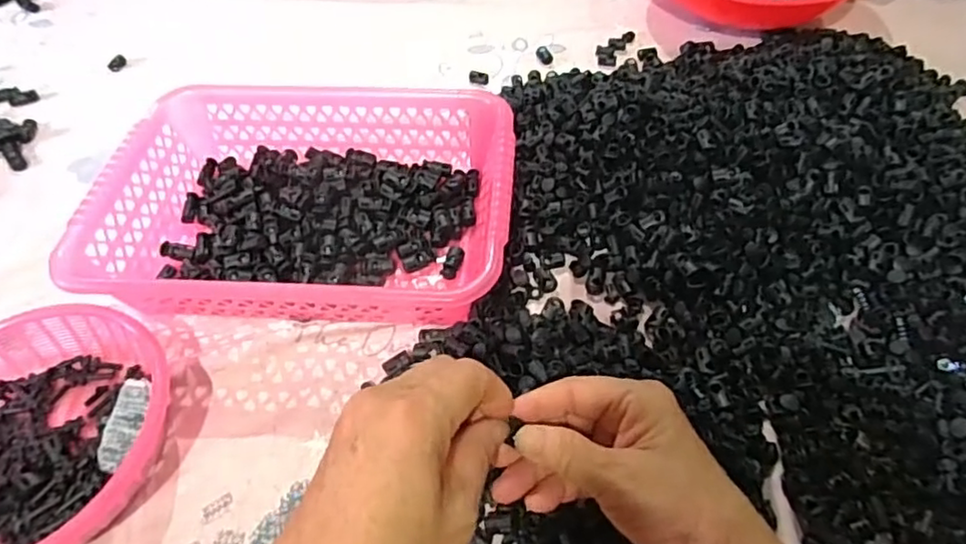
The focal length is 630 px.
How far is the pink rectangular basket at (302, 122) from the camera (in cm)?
50.3
